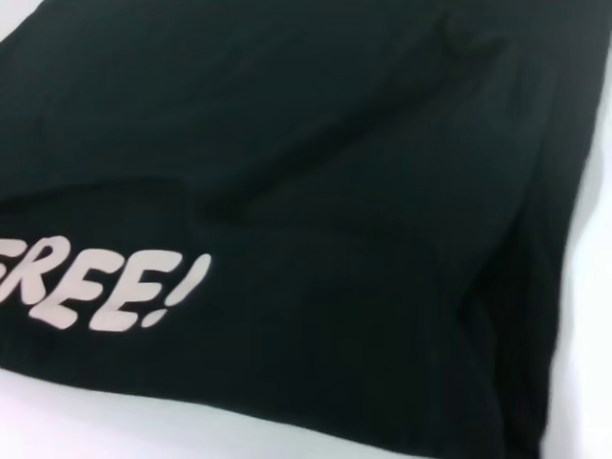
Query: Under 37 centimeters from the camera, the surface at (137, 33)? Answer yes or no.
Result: No.
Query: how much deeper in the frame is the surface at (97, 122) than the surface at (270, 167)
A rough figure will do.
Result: 10 centimeters.
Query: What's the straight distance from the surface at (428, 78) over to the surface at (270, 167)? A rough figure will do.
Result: 11 centimeters.
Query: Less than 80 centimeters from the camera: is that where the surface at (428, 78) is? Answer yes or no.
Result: Yes.
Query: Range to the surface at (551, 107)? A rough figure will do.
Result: 30 centimeters.
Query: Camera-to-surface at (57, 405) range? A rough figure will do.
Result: 29 centimeters.
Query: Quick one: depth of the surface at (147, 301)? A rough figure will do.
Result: 31 centimeters.
